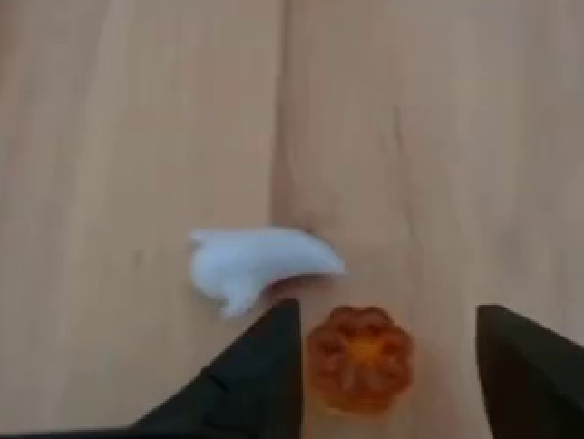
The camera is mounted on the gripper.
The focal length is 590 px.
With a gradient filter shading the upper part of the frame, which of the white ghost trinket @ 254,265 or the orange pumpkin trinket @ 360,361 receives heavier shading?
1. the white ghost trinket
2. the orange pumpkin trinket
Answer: 1. the white ghost trinket
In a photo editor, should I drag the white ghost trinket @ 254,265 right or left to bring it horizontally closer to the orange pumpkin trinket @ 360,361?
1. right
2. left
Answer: 1. right
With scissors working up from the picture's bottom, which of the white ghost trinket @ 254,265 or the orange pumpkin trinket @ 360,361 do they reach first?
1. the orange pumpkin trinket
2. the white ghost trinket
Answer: 1. the orange pumpkin trinket
